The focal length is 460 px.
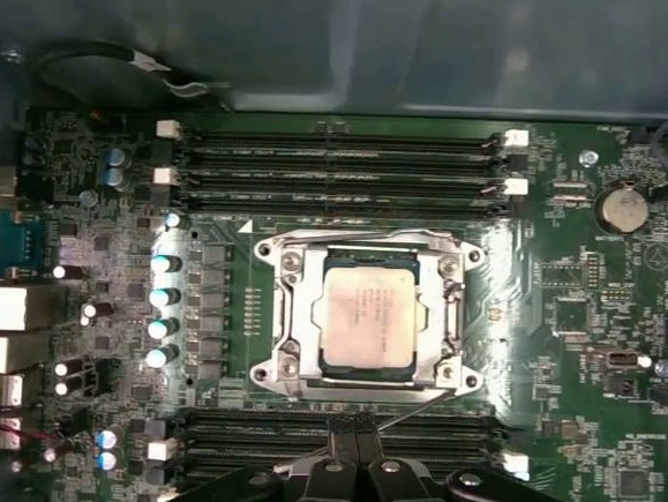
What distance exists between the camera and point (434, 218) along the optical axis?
207 mm

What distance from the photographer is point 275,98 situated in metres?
0.203

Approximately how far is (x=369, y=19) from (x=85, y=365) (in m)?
0.175

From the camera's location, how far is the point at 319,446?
198 millimetres

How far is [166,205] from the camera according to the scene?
19.1cm

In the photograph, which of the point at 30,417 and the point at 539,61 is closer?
the point at 539,61

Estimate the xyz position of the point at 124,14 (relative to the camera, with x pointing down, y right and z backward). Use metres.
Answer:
(-0.072, -0.064, -0.137)

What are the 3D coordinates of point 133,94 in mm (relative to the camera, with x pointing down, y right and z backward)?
(-67, -85, -192)

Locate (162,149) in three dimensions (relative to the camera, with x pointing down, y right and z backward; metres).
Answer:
(-0.044, -0.075, -0.198)

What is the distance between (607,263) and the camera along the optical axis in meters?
0.209

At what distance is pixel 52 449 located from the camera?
190 millimetres

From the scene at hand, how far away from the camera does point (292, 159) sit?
0.204m

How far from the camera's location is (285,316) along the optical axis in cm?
20.0

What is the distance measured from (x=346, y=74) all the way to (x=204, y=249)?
0.308ft

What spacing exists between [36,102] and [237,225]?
0.339ft

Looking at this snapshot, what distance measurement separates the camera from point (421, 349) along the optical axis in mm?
198

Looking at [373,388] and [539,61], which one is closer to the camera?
[539,61]

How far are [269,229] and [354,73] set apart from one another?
7.6 centimetres

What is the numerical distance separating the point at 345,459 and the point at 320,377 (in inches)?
3.04

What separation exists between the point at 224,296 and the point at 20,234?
0.094 m

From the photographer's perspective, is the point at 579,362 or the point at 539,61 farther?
the point at 579,362
